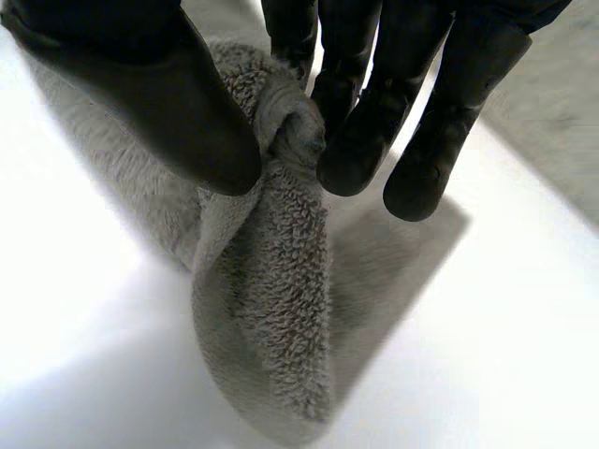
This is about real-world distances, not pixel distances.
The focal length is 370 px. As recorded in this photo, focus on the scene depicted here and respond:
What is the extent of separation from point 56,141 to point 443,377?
0.25 meters

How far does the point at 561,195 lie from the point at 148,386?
1.964ft

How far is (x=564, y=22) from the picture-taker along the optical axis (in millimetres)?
489

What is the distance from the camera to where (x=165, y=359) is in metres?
0.16

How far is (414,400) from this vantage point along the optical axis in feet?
0.65

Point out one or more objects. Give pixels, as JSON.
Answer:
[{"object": "towel", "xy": [270, 310]}]

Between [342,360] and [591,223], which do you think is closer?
[342,360]

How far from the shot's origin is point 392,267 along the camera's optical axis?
258 mm

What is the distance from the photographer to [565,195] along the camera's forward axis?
531mm

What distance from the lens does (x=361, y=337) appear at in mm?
211

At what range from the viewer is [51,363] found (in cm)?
13.8

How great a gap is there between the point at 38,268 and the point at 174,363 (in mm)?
70

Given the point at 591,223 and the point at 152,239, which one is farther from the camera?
the point at 591,223

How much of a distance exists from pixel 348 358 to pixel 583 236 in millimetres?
447

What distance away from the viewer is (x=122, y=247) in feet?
0.58

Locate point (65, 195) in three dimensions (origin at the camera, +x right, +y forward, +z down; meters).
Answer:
(-0.113, 0.180, -0.013)

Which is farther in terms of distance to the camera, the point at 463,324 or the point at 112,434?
the point at 463,324

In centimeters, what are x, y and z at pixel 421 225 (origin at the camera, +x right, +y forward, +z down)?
(10.4, 30.4, 0.4)
